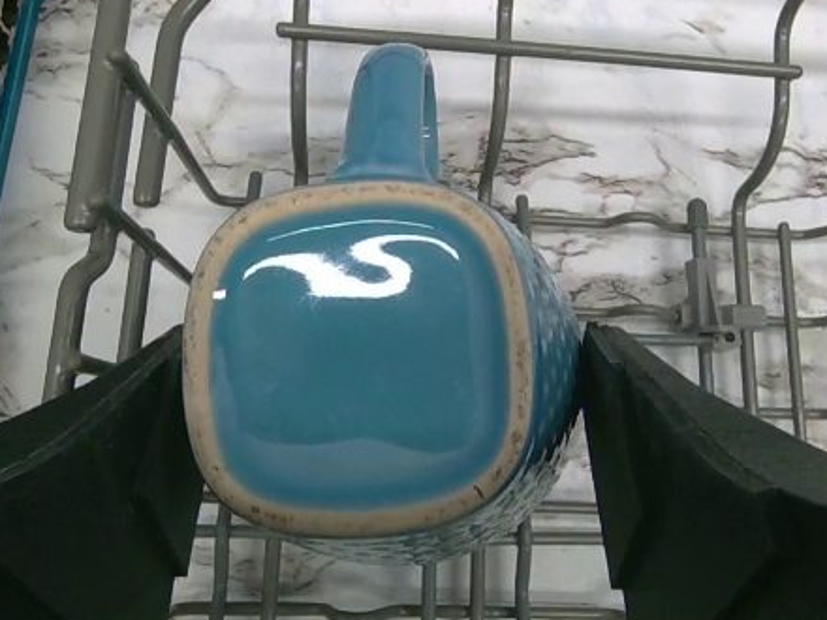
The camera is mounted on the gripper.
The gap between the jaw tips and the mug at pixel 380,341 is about 4.7 cm.
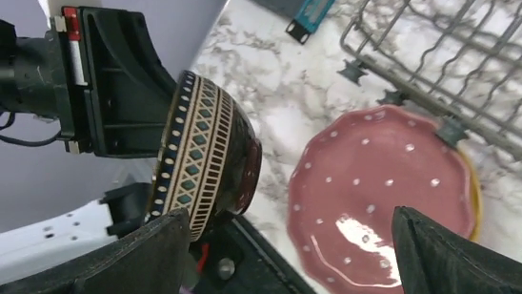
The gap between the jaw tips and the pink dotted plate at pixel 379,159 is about 24.8 cm.
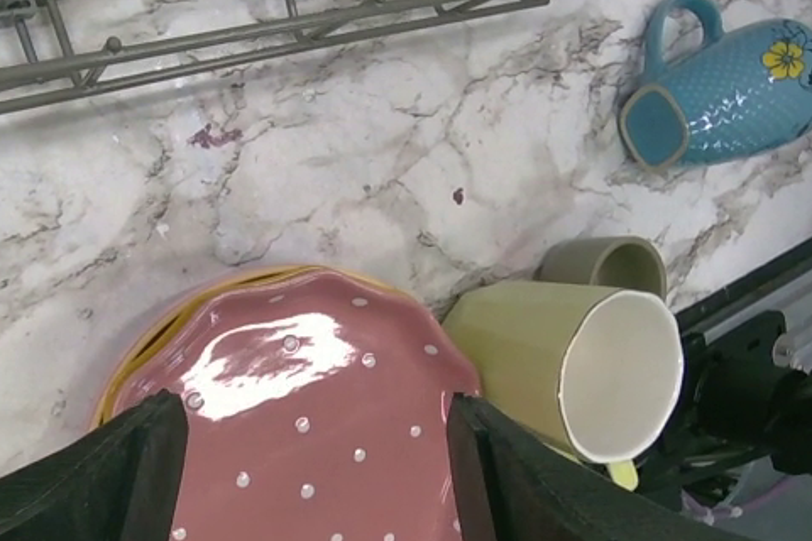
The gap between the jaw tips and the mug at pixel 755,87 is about 38.0 cm.
